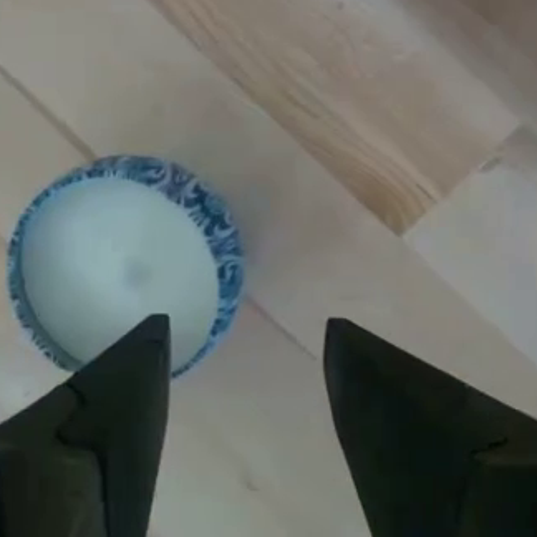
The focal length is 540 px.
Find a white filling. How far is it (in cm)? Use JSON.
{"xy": [123, 261], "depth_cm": 14.2}
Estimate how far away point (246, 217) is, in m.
0.163
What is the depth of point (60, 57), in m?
0.162
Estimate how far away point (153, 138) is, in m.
0.163
